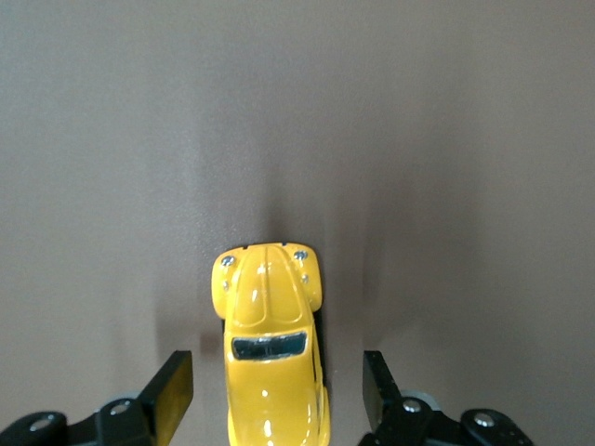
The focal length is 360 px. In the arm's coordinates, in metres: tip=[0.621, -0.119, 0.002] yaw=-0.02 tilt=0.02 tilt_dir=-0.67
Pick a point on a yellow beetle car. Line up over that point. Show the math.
Yellow beetle car: at (271, 358)
Where the gripper would land: (277, 363)
Gap right in the picture: about -0.001 m
Gap up in the picture: about 0.015 m
Picture right, in the arm's axes = (cos(yaw), sin(yaw)) = (cos(-0.02), sin(-0.02)) = (1.000, -0.020)
Picture up, in the arm's axes = (-sin(yaw), cos(yaw)) = (0.020, 1.000)
Move = gap right * picture right + gap up * picture up = -0.001 * (1.000, -0.020) + 0.015 * (0.020, 1.000) = (-0.001, 0.015) m
New position = tip + move = (0.621, -0.119) + (-0.001, 0.015) = (0.620, -0.104) m
Length of the move = sqrt((-0.001)^2 + 0.015^2) = 0.015 m
Already lined up (within 0.02 m)? 0.015 < 0.02, so yes
